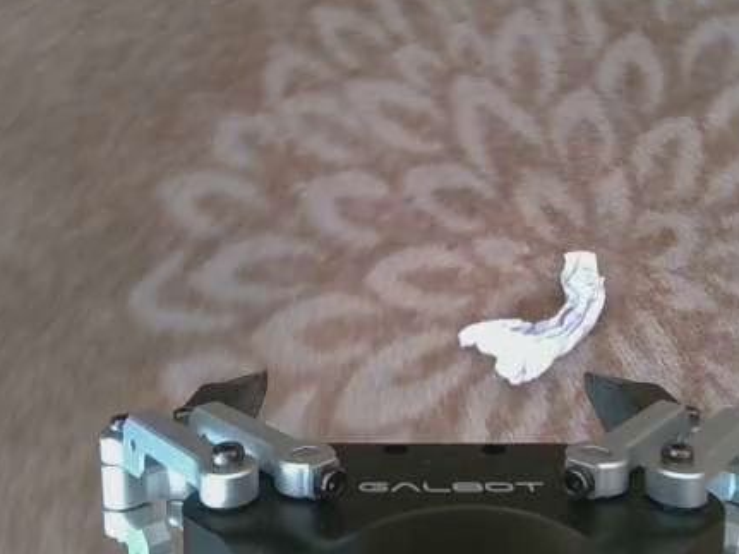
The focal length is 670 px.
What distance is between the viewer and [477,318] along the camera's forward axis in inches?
13.16

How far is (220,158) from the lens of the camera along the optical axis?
0.36 meters

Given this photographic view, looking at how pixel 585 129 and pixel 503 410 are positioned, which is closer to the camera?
pixel 503 410

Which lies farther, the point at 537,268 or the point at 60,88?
the point at 60,88

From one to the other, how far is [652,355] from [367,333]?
0.14 metres

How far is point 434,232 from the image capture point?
0.35 m

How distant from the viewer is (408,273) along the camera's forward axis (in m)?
0.34

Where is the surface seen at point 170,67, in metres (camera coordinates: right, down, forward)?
(-0.115, -0.121, 0.385)

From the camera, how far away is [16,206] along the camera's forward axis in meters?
0.36

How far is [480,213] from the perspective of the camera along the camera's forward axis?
1.158ft

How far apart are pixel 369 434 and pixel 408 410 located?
2.1cm

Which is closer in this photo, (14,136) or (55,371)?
(55,371)

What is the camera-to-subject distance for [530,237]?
348mm

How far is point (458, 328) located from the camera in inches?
13.09

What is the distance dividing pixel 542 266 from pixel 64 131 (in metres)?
0.27

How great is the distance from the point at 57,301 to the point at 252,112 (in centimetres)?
14.2

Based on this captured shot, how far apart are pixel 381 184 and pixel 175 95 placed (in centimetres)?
13.0

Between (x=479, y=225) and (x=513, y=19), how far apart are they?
13.8cm

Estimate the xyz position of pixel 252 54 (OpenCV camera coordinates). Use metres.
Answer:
(-0.068, -0.131, 0.388)

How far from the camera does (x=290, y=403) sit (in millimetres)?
322

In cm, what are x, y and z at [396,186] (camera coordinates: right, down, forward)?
(1.5, -4.9, 35.9)
